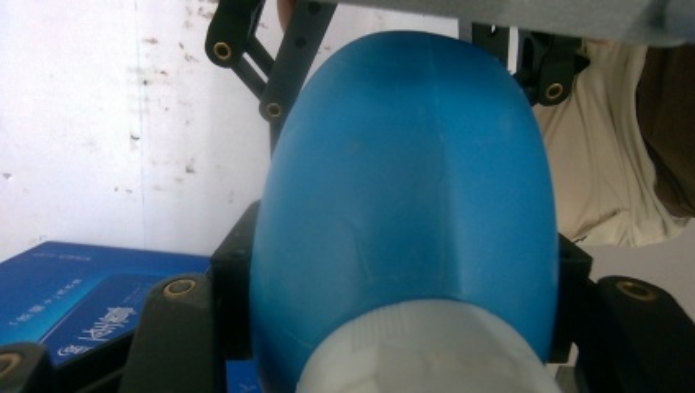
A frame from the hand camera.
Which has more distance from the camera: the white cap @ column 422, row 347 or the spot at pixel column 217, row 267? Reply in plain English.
Comparing how far the spot at pixel column 217, row 267 and the white cap @ column 422, row 347 are from the camera, the farther is the spot at pixel column 217, row 267.

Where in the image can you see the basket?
This photo doesn't show any basket.

